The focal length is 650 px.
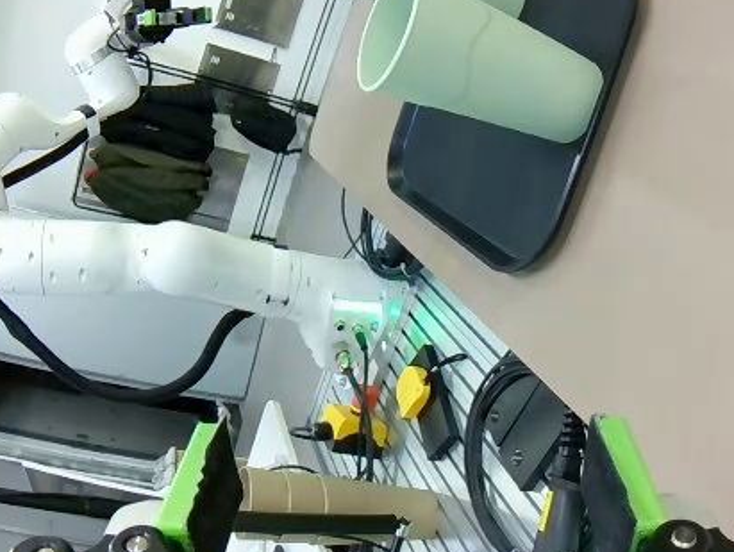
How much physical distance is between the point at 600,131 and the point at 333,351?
2.161 ft

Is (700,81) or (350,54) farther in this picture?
(350,54)

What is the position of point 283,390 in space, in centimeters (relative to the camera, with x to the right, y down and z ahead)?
(-51.5, 70.0, 390.8)

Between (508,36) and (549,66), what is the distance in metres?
0.037

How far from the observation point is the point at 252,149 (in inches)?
173.51

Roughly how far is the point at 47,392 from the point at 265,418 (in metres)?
4.740

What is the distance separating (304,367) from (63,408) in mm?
2883

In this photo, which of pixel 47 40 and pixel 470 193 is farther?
pixel 47 40

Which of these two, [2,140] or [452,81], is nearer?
[452,81]

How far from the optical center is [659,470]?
324mm

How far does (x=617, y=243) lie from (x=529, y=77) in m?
0.122

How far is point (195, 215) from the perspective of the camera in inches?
175.10

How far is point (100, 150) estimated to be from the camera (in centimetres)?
390.7

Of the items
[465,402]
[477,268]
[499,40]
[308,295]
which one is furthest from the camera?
[308,295]

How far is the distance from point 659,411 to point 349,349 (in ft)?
2.239

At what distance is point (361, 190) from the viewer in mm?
835

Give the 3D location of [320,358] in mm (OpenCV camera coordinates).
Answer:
(-74, 131, 1024)

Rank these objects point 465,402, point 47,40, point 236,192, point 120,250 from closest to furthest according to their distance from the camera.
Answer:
1. point 465,402
2. point 120,250
3. point 47,40
4. point 236,192

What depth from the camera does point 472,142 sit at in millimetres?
589

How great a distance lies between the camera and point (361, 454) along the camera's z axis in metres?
0.935

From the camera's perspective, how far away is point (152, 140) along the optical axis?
388.7cm

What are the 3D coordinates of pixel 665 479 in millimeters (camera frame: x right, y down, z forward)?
(163, 113, 318)

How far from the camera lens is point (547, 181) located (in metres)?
0.472
